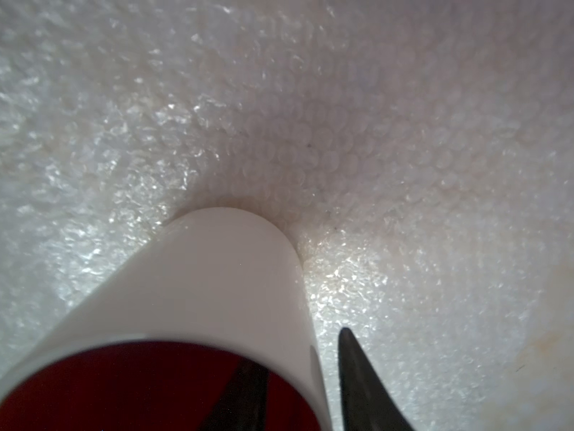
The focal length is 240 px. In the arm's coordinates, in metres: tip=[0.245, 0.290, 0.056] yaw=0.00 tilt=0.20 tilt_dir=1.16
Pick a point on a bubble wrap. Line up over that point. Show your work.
Bubble wrap: pixel (437, 137)
Spot straight below the gripper: (299, 279)
Offset right in the image: about 0.071 m
Offset up in the image: about 0.074 m
Image right, in the arm's axes = (cos(yaw), sin(yaw)) = (cos(0.00), sin(0.00)) = (1.000, 0.000)
Image up, in the arm's axes = (-sin(yaw), cos(yaw)) = (0.000, 1.000)
Move = offset right * image right + offset up * image up = 0.071 * (1.000, 0.000) + 0.074 * (0.000, 1.000) = (0.071, 0.074) m
New position = tip + move = (0.245, 0.290) + (0.071, 0.074) = (0.316, 0.364) m
Distance to move = sqrt(0.071^2 + 0.074^2) = 0.103 m
Lined up already (within 0.02 m)? 0.103 >= 0.02, so no
